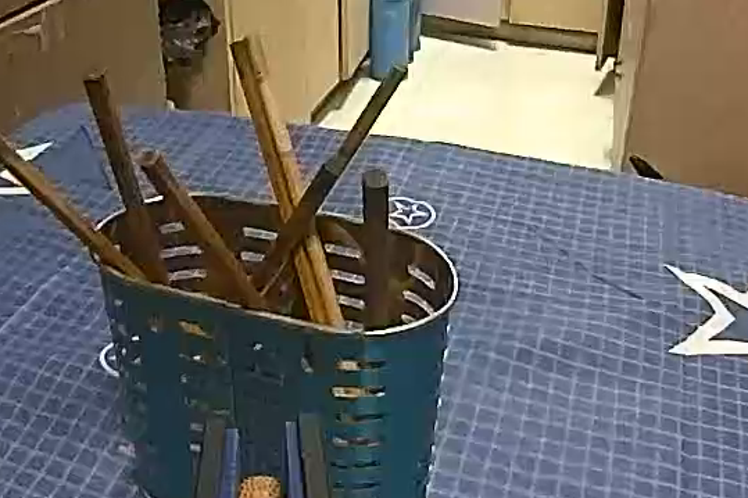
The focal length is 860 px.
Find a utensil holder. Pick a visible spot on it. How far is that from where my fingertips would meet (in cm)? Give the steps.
Where the fingertips would meet: at (261, 454), depth ≈ 12.9 cm
Utensil holder: at (200, 359), depth ≈ 34.5 cm
Forward = object depth - fingertip depth = 34.5 - 12.9 = 21.6 cm
Right of the fingertips ≈ -2.3 cm
Down from the fingertips ≈ 2.1 cm
Total distance = sqrt(forward^2 + right^2 + down^2) = sqrt(21.6^2 + (-2.3)^2 + 2.1^2) = 21.8 cm
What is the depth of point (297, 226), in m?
0.350
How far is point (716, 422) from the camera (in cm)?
43.1
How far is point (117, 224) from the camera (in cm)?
37.1
